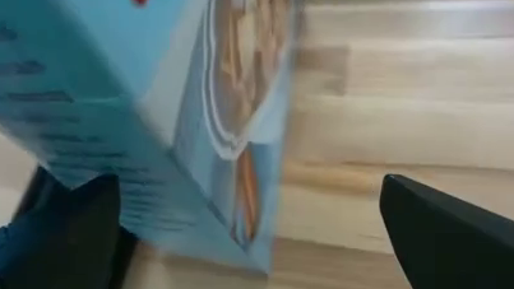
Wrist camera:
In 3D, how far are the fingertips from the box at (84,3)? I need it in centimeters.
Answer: 6.4
